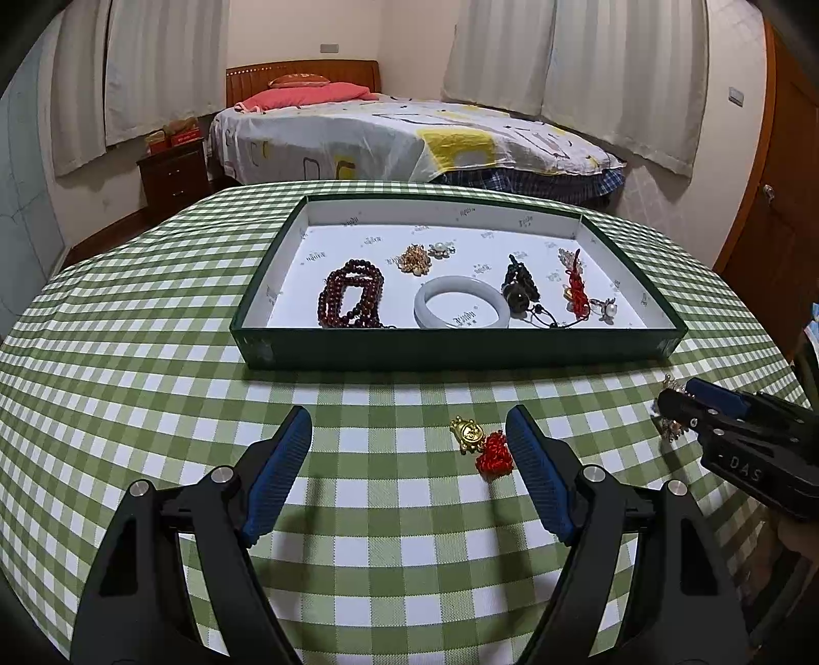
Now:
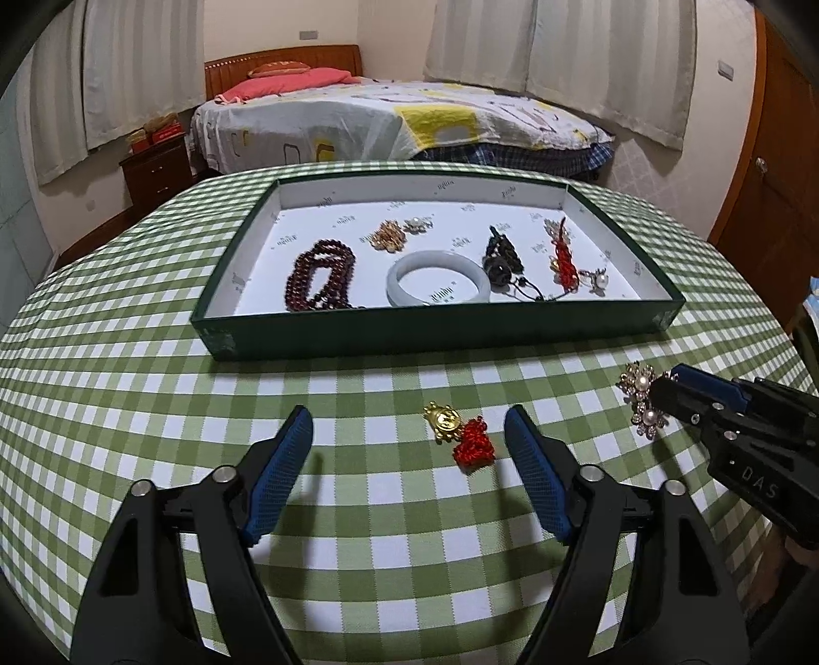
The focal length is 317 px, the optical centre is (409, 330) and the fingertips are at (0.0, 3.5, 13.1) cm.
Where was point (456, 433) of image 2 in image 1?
[479, 445]
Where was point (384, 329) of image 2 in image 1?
[414, 349]
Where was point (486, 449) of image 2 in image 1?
[506, 459]
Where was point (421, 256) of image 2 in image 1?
[447, 280]
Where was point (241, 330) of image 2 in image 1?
[281, 342]
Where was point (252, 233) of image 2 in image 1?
[284, 247]
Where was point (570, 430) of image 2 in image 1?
[579, 446]
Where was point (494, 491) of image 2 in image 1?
[513, 498]
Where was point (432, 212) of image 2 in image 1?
[454, 237]
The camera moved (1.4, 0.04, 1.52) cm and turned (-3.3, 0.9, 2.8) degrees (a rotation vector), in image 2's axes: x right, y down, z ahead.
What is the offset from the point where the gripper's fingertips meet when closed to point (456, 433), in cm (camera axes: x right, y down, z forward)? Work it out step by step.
In image 1: (479, 445)
Lens distortion: too large to triangulate
Estimated depth: about 14.1 cm
Right of the camera: about 2.2 cm
Down from the camera: about 4.8 cm
From the fingertips = (right, down, depth) - fingertips = (2.2, 4.8, 14.1) - (0.0, 3.5, 13.1) = (2.2, 1.3, 1.0) cm
Between the fingers? maybe
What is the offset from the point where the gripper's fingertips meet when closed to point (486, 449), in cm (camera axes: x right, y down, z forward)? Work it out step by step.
In image 1: (506, 459)
Lens distortion: too large to triangulate
Estimated depth: about 13.1 cm
Right of the camera: about 3.4 cm
Down from the camera: about 5.3 cm
From the fingertips = (right, down, depth) - fingertips = (3.4, 5.3, 13.1) - (0.0, 3.5, 13.1) = (3.4, 1.8, 0.0) cm
Between the fingers? maybe
